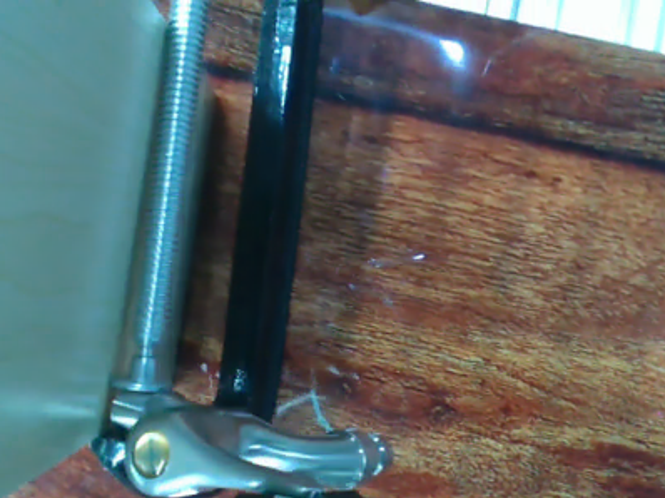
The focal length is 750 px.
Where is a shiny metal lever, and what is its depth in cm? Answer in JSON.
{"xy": [196, 450], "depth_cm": 24.0}
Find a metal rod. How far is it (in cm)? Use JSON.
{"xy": [284, 76], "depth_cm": 37.8}
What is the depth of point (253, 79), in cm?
42.3
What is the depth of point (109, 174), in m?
0.266
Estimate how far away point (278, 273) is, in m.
0.399
